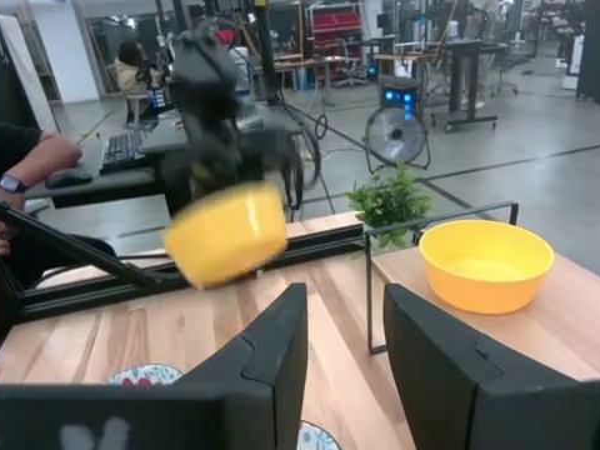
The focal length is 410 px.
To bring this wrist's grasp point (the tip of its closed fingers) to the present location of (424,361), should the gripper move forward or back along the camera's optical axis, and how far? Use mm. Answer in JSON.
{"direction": "back", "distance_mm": 32}

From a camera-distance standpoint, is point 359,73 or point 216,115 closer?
point 216,115

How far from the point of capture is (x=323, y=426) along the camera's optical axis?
448 mm

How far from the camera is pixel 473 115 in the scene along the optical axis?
16.044ft

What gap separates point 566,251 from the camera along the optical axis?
7.812 feet

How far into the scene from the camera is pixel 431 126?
197.20 inches

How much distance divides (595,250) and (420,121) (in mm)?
1807

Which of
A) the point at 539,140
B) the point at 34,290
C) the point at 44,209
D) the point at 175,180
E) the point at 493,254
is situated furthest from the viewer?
the point at 539,140

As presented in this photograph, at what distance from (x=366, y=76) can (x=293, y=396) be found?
5639mm

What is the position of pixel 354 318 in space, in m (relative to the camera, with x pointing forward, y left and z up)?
(0.613, -0.083, -0.141)

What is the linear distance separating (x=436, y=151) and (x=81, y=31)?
4253 millimetres

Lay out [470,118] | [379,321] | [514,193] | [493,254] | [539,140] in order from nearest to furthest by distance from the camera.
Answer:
[493,254] < [379,321] < [514,193] < [539,140] < [470,118]

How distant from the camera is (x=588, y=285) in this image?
39.0 centimetres

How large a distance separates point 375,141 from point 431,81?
6.600 ft

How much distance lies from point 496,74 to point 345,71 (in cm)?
236.8

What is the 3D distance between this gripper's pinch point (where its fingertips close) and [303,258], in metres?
0.668

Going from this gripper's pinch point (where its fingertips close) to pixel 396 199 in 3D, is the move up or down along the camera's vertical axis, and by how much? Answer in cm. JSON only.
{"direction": "up", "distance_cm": 6.3}

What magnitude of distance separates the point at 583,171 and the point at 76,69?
5.466m

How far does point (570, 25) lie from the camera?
5423 mm

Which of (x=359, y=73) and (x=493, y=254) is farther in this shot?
(x=359, y=73)

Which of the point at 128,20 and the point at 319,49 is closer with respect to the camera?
the point at 128,20

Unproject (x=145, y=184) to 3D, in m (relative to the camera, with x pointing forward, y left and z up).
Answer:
(1.170, 0.443, 0.117)

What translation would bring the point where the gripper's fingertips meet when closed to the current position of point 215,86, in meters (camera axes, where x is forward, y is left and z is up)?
(0.304, 0.098, 0.159)

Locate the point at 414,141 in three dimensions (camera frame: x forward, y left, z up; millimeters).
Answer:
(3628, -1029, 747)

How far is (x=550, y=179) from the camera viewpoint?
3.378 meters

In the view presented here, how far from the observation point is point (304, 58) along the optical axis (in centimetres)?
502.7

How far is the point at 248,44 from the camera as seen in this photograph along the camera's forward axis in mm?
1545
